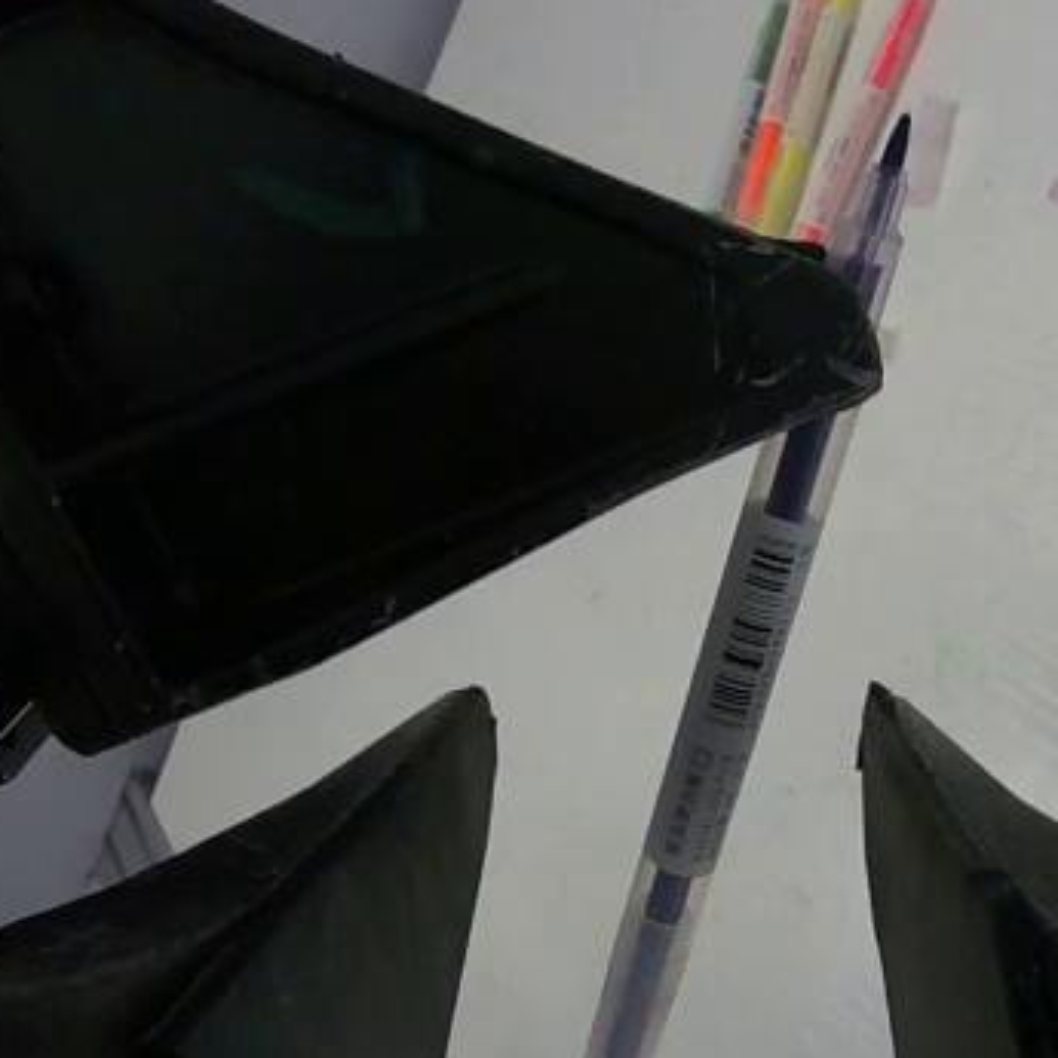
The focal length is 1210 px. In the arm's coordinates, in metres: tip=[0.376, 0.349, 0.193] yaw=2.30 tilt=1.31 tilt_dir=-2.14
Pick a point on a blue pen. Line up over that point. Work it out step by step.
Blue pen: at (795, 479)
Going straight down, the gripper lands at: (670, 723)
Error right in the picture ≈ 0.026 m
Error up in the picture ≈ 0.023 m
Picture right, in the arm's axes = (cos(yaw), sin(yaw)) = (cos(2.30), sin(2.30)) = (-0.666, 0.746)
Picture up, in the arm's axes = (-sin(yaw), cos(yaw)) = (-0.746, -0.666)
Move = error right * picture right + error up * picture up = 0.026 * (-0.666, 0.746) + 0.023 * (-0.746, -0.666) = (-0.034, 0.004) m
New position = tip + move = (0.376, 0.349) + (-0.034, 0.004) = (0.342, 0.353) m
Distance to move = sqrt((-0.034)^2 + 0.004^2) = 0.034 m
Lined up to begin with (within 0.02 m)? 0.034 >= 0.02, so no
